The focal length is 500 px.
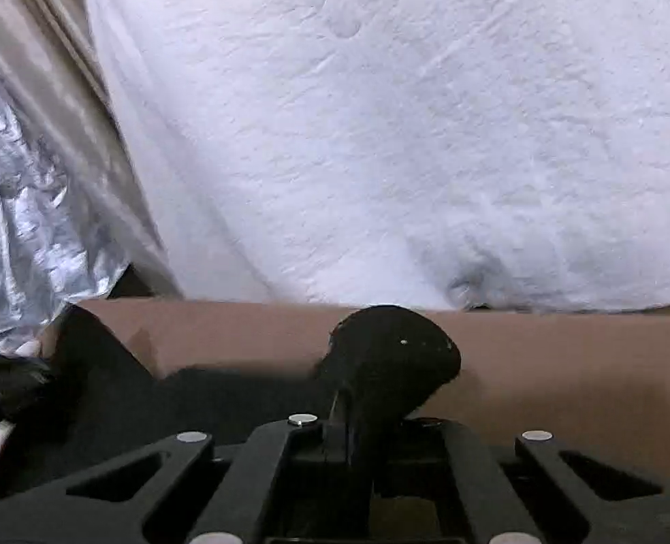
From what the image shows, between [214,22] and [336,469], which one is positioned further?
[214,22]

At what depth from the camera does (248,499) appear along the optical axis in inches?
2.66

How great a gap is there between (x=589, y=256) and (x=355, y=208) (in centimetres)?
20.1

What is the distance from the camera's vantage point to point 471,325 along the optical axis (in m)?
0.27

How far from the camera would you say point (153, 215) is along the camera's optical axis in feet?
2.58

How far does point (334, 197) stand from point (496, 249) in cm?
14.6

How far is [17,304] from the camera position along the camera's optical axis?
1.00m

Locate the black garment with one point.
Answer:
[392, 351]

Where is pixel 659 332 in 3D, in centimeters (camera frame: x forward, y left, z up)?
(19.2, -14.3, -2.6)

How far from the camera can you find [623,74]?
27.8 cm

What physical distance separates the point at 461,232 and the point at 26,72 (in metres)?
1.02

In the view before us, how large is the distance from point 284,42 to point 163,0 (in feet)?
0.50

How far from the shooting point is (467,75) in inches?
13.42

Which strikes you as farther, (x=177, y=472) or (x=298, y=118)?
(x=298, y=118)

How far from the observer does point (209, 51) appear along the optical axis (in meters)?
0.43

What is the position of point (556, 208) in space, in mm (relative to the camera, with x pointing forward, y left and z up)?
(346, -161, 47)

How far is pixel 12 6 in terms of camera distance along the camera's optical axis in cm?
87.6

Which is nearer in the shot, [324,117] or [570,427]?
[570,427]
